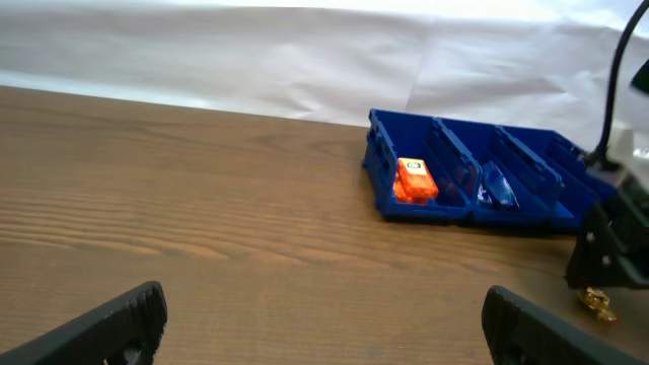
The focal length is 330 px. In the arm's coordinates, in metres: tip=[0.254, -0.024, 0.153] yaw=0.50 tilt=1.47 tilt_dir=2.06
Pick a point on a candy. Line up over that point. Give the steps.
Candy: pixel (595, 302)
Going straight down, the gripper lands: below the image
Gap right in the image ≈ 0.300 m
Gap up in the image ≈ 0.160 m
Image right, in the arm's axes = (cos(yaw), sin(yaw)) = (cos(0.50), sin(0.50)) = (0.878, 0.479)
Image up, in the arm's axes = (-sin(yaw), cos(yaw)) = (-0.479, 0.878)
Move = gap right · image right + gap up · image up = 0.300 · (0.878, 0.479) + 0.160 · (-0.479, 0.878) = (0.187, 0.284) m
Goal = tip + move = (0.254, -0.024) + (0.187, 0.284) = (0.441, 0.260) m
Distance to move = √(0.187² + 0.284²) = 0.340 m
Lined up before moving (within 0.02 m)? 0.340 ≥ 0.02, so no
